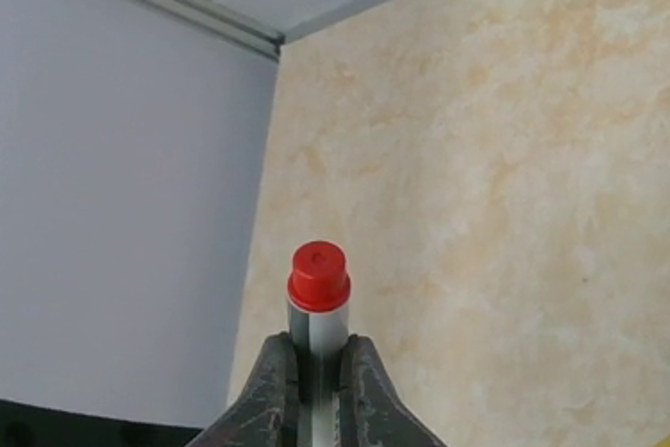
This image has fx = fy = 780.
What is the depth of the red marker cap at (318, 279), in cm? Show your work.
Real span ≈ 1.1 cm
Endpoints: (318, 242), (318, 312)
Apparent span = 312 − 242 = 70 px
Depth = focal length × real span ÷ apparent span = 780 × 1.1 ÷ 70 = 12.3 cm
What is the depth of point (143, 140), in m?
0.897
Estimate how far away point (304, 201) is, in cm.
85.1
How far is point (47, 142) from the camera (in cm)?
82.5
